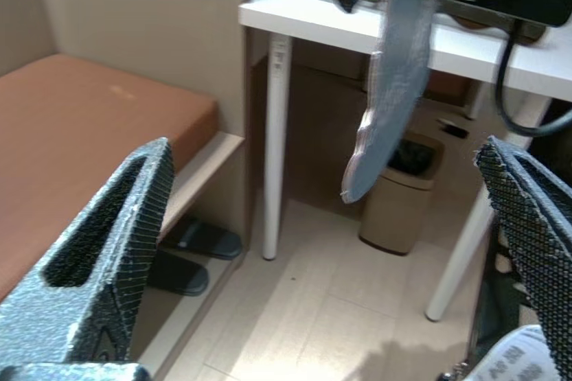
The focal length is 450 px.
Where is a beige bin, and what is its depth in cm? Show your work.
Location: (399, 215)
Opposite edges: (383, 250), (421, 135)
Apparent size = √((421 − 383)² + (250 − 135)²) = 121 px
Real size ≈ 34.8 cm
Distance from the camera = focal length × real size ÷ apparent size = 450 × 34.8 ÷ 121 = 129.4 cm
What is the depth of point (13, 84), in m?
0.900
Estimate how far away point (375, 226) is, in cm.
126.2
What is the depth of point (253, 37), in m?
0.875
